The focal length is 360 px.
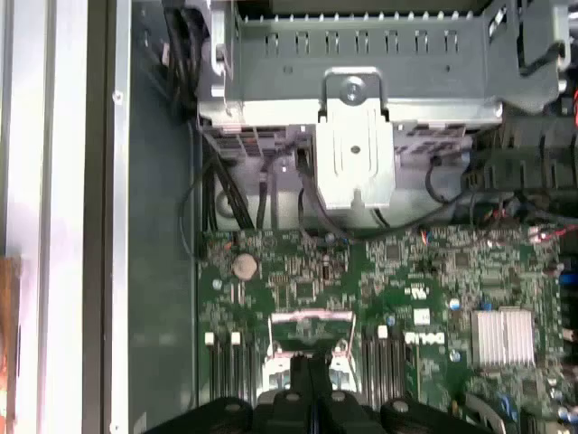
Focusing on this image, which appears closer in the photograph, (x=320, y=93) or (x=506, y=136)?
(x=320, y=93)

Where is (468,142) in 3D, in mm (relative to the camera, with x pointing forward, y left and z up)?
(247, -125, 55)

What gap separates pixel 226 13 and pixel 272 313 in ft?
0.705

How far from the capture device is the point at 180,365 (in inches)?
9.73

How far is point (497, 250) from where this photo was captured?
29.6cm

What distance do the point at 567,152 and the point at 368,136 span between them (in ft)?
0.481

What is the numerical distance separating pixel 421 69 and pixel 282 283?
7.31 inches

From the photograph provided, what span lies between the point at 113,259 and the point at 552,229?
0.324m

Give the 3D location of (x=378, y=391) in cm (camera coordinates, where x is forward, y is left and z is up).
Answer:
(27.9, -7.1, -13.2)

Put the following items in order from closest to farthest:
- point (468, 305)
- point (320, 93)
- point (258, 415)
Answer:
point (258, 415)
point (320, 93)
point (468, 305)

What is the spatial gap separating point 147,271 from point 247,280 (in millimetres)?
112

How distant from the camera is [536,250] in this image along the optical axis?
0.296 meters

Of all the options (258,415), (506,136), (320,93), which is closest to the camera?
(258,415)

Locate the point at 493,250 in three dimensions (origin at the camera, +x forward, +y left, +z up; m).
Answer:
(0.296, -0.172, -0.023)

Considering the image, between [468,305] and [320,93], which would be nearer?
[320,93]

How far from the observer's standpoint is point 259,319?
0.960 feet

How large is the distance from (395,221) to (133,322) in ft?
0.713

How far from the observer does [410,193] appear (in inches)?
12.24

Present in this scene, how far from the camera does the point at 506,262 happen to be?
296 mm

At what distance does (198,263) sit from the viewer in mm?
295

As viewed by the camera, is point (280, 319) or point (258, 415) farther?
point (280, 319)

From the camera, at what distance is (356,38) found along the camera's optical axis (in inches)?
7.29

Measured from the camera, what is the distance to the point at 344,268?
0.295 metres
